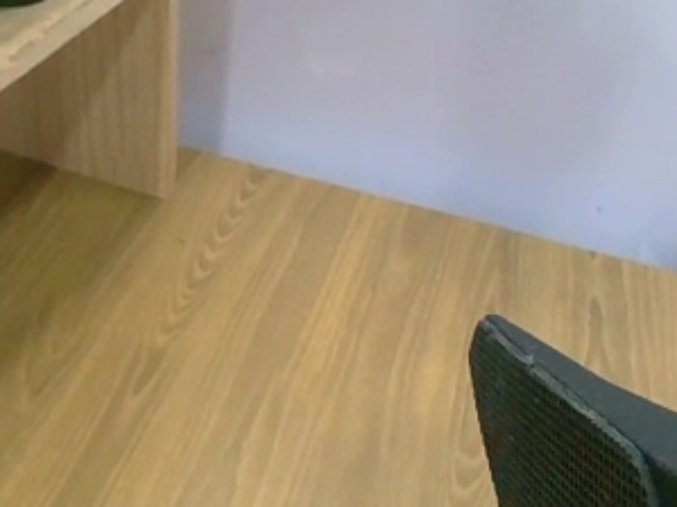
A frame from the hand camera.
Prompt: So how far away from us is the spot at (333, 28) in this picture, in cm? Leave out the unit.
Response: 74.8

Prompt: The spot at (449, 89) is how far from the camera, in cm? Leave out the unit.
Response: 75.5

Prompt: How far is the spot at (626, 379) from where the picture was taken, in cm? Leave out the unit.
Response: 63.2

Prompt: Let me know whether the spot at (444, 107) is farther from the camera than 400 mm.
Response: Yep.

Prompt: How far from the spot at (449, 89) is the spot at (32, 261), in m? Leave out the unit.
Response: 0.368

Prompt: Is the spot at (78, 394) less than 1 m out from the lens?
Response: Yep.

